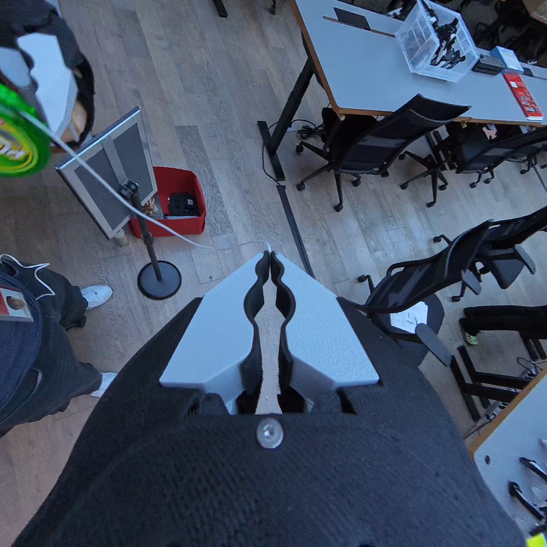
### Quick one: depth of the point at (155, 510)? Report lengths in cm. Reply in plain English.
In this image, the depth of the point at (155, 510) is roughly 4 cm.

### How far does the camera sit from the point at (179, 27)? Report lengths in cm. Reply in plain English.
The range from the camera to the point at (179, 27) is 192 cm.

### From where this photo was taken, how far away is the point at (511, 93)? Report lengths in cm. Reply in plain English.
The camera depth at the point at (511, 93) is 198 cm.

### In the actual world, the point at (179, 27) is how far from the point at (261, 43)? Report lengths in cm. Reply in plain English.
The point at (179, 27) and the point at (261, 43) sit about 76 cm from each other.

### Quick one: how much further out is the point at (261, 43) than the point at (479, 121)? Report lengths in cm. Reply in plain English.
Depth-wise, the point at (261, 43) exceeds the point at (479, 121) by 55 cm.

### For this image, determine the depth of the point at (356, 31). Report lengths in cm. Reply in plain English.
Seen from the camera, the point at (356, 31) lies at a depth of 134 cm.

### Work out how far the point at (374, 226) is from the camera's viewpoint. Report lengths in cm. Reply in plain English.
From the lens, the point at (374, 226) is about 218 cm away.

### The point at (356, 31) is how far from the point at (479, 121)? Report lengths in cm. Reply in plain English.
The segment joining the point at (479, 121) and the point at (356, 31) has a length of 111 cm.

